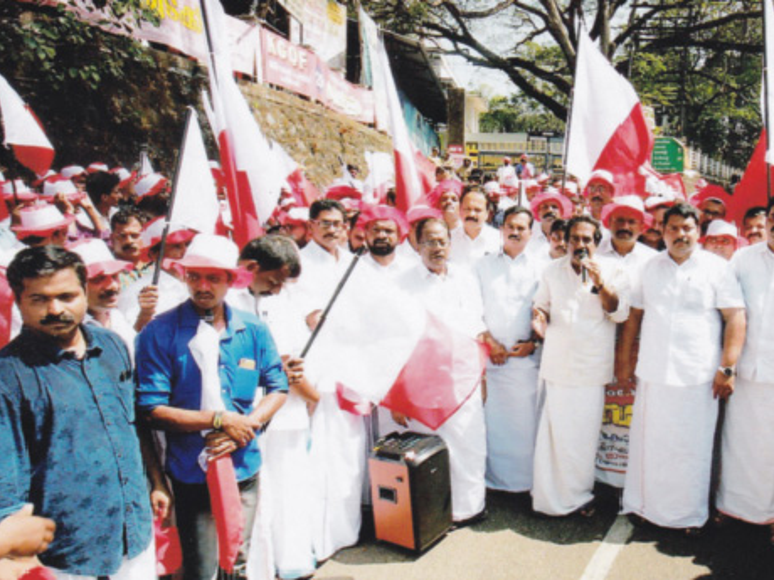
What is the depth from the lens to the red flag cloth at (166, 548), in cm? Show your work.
Edges: (166, 520), (170, 576)
Actual size across the line of sight ≈ 22.9 cm
Size in pixels = √((170 − 166)² + (576 − 520)²) = 56 px
Focal length ≈ 640 px
Depth = focal length × actual size / size in pixels = 640 × 22.9 / 56 = 261.7 cm
